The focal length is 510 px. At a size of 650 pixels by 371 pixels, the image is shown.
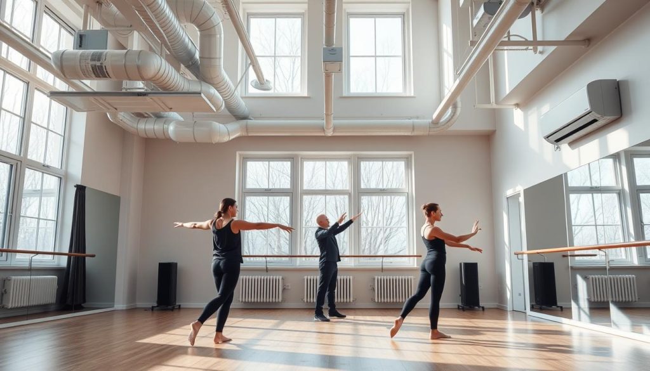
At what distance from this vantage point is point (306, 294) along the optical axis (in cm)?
825

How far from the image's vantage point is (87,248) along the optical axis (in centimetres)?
758

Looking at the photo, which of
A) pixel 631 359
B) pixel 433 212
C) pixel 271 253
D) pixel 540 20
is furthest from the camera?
pixel 271 253

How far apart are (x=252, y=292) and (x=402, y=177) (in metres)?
3.26

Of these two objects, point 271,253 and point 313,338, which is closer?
point 313,338

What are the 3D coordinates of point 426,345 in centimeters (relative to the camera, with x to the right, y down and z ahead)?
(87, 137, 432)

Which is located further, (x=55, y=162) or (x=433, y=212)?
(x=55, y=162)

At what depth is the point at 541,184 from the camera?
6730mm

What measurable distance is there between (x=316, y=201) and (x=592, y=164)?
181 inches

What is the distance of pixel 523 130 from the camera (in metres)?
7.36

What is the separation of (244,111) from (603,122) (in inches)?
205

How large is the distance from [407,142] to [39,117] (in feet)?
18.6

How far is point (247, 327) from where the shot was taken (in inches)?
225

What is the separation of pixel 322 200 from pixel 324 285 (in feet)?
8.95

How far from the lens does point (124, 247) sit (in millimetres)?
8180

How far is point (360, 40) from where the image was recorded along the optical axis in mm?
9289

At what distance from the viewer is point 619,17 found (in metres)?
4.89

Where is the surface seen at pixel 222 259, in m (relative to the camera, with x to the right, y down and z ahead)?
(-0.86, 0.62, 4.25)

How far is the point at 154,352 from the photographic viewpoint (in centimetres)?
397

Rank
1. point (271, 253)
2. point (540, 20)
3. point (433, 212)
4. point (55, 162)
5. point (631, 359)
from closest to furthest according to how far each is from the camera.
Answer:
point (631, 359)
point (433, 212)
point (540, 20)
point (55, 162)
point (271, 253)

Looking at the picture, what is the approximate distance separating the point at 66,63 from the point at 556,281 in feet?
20.0

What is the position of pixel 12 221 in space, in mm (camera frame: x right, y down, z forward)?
(-3903, 444, 6312)
